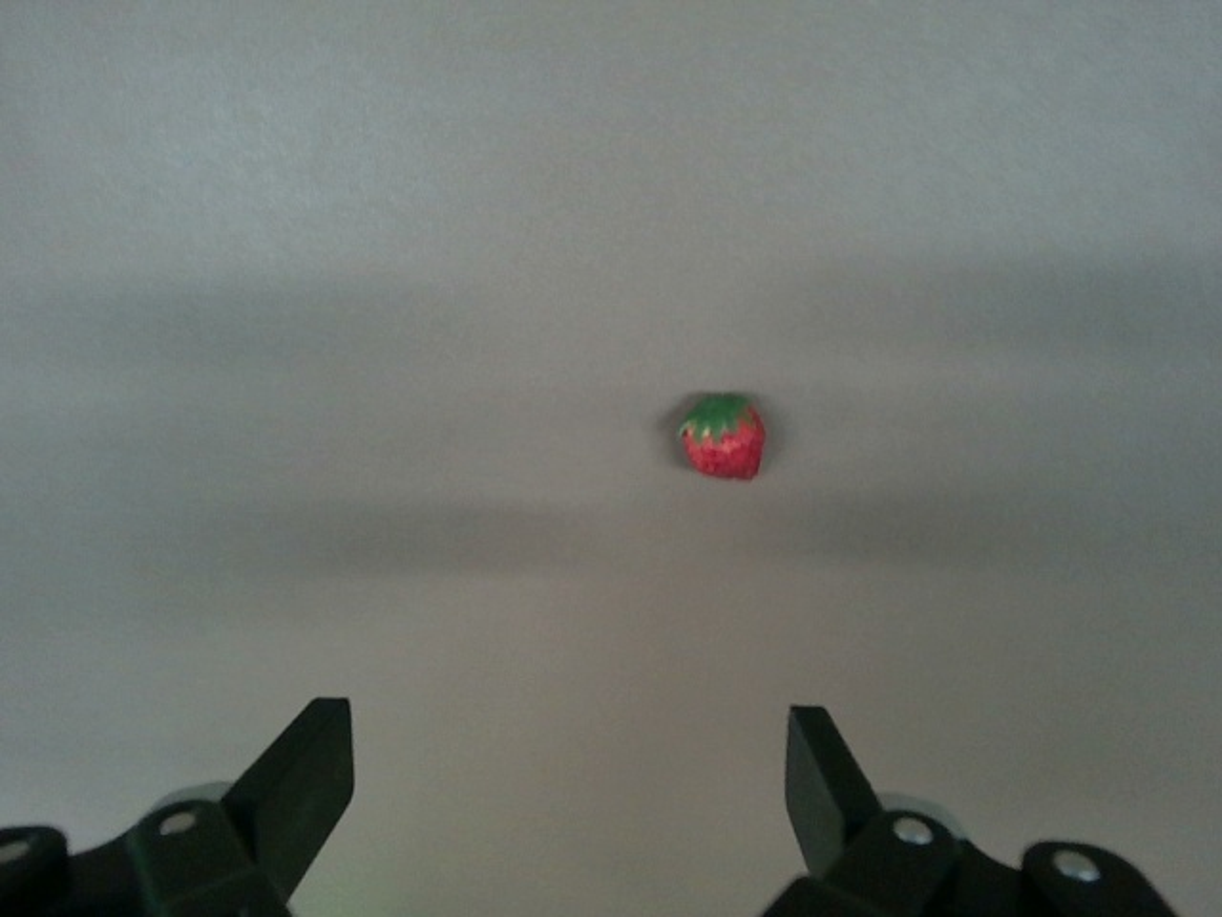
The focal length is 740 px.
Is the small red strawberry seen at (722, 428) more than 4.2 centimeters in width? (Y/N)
N
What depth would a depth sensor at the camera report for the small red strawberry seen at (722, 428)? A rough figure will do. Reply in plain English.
Looks like 28 centimeters.
